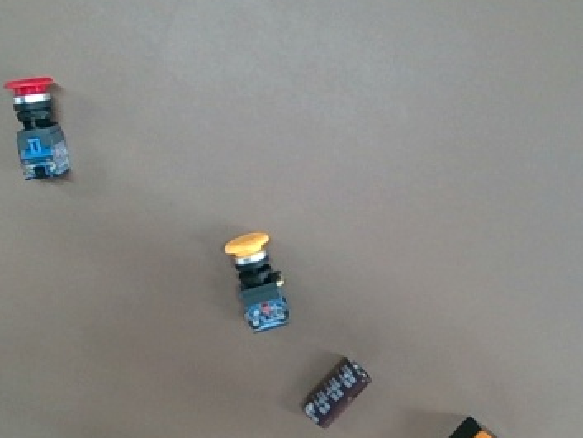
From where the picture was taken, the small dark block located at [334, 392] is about 22.0 inches away.
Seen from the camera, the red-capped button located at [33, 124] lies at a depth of 19.9 inches.
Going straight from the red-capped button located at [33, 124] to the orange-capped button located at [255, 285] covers 8.7 inches.
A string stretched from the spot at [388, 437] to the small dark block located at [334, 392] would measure 3.3 inches.
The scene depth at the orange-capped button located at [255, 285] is 21.4 inches.
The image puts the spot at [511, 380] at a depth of 23.5 inches.
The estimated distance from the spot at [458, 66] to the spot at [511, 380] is 11.4 inches.
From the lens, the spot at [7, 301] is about 21.8 inches away.
